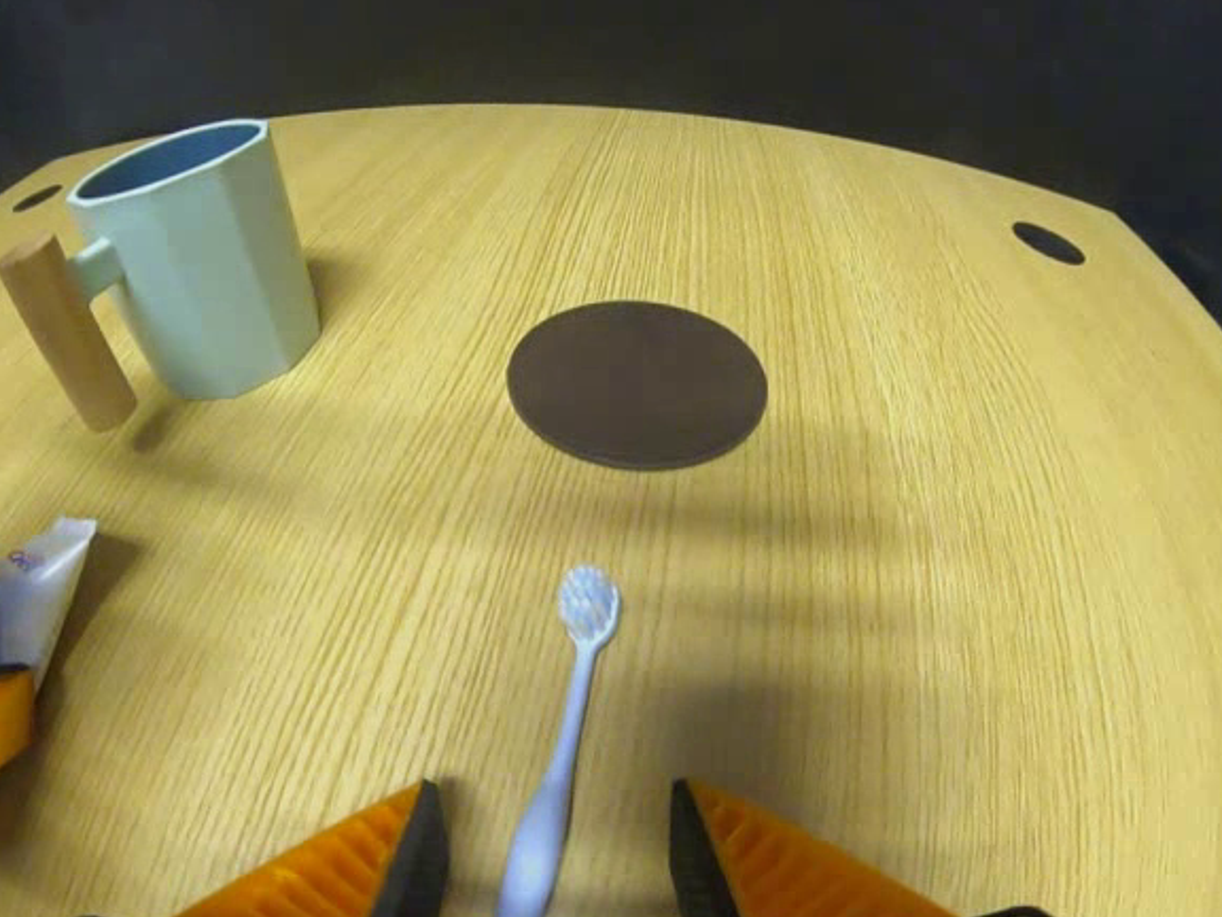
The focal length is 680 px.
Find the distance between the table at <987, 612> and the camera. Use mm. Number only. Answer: 169
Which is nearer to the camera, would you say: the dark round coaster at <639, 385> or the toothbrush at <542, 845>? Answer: toothbrush
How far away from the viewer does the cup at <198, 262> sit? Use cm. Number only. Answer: 18.9
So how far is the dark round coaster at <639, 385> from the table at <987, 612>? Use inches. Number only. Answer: 5.7
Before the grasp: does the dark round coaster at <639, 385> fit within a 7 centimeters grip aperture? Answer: no
